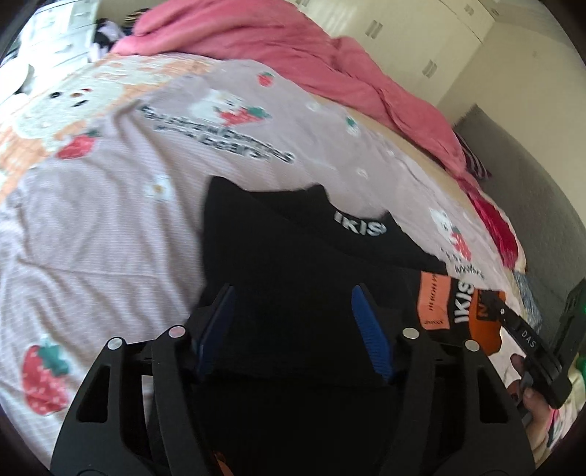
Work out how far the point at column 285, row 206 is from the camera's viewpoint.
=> 9.9 in.
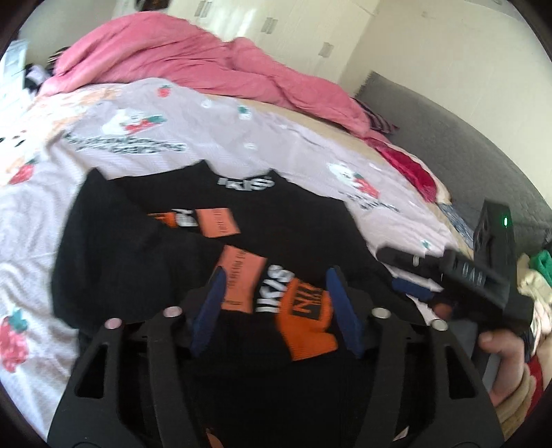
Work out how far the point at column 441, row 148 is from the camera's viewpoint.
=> 43.3 in.
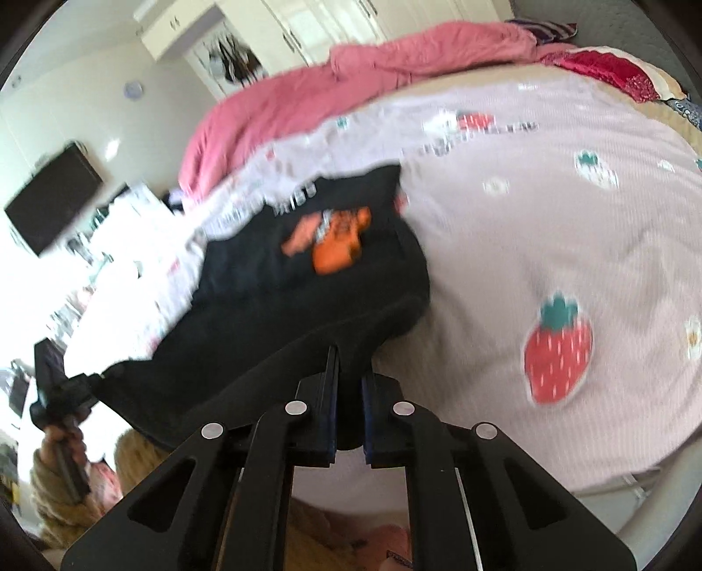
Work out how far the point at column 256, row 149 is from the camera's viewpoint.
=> 40.8 in.
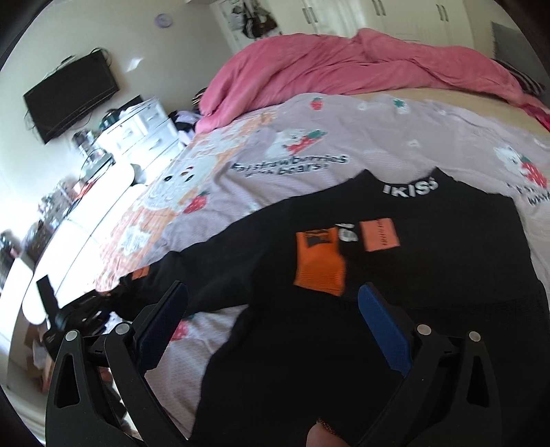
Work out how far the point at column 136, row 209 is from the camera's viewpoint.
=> 22.4 in.
